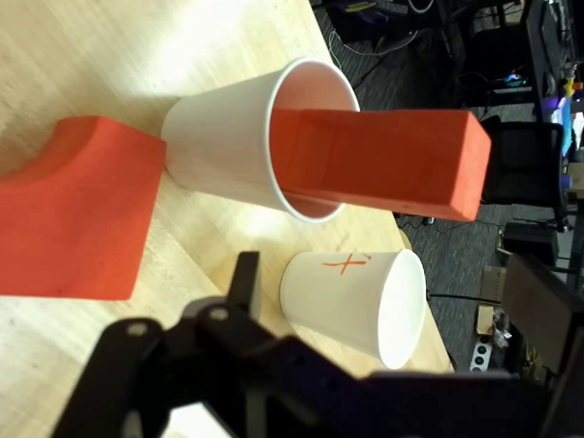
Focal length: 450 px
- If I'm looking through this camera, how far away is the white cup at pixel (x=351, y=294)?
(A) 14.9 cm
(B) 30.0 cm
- (B) 30.0 cm
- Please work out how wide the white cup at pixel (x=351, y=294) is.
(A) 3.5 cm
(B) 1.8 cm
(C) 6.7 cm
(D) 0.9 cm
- (C) 6.7 cm
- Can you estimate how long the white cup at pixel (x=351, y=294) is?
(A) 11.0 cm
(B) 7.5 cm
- (A) 11.0 cm
